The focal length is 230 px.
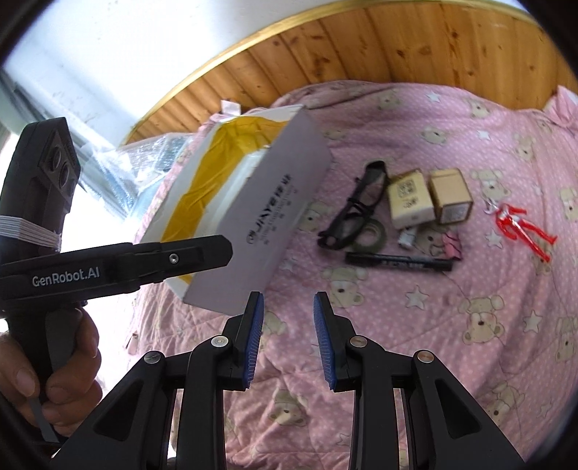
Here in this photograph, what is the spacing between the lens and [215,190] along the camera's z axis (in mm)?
463

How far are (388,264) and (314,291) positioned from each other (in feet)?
0.326

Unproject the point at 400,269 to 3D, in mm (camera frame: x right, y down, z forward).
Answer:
(132, 40, 241)

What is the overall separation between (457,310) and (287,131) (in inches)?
11.79

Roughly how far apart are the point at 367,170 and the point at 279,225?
0.148 m

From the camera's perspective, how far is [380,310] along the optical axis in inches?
9.13

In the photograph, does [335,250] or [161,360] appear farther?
[335,250]

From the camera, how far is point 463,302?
185 millimetres

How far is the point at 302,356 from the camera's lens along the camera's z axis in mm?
246

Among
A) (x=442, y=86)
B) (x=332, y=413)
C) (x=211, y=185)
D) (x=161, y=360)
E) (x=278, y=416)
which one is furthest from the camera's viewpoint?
(x=211, y=185)

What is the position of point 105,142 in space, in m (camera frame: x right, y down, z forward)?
(-0.885, -0.454, 0.753)

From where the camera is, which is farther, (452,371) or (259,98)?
(259,98)

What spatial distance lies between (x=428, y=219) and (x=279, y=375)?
26.5 cm

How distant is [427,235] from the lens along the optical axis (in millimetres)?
241

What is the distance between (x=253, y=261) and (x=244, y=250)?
0.025 meters

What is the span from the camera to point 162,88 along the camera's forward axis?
0.561m

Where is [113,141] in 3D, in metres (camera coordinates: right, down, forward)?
(-0.841, -0.457, 0.772)

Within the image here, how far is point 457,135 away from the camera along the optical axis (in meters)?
0.261

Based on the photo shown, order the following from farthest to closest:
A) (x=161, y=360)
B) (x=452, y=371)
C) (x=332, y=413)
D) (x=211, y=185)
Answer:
1. (x=211, y=185)
2. (x=332, y=413)
3. (x=452, y=371)
4. (x=161, y=360)

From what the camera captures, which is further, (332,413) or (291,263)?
(291,263)

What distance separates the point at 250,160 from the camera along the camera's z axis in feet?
1.603

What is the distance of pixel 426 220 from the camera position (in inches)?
9.16

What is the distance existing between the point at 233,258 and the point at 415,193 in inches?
9.17
